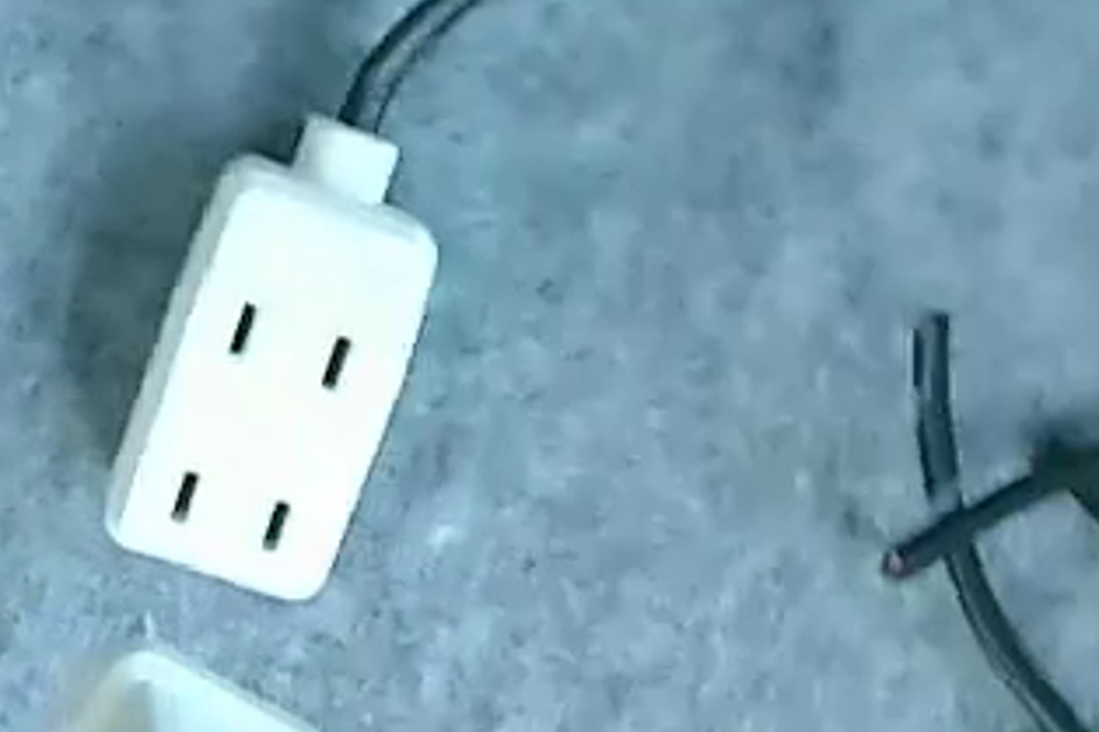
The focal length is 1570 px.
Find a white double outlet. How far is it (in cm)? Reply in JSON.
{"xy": [267, 387], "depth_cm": 19.1}
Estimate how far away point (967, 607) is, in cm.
21.7
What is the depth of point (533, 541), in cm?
21.8
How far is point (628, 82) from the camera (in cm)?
19.6
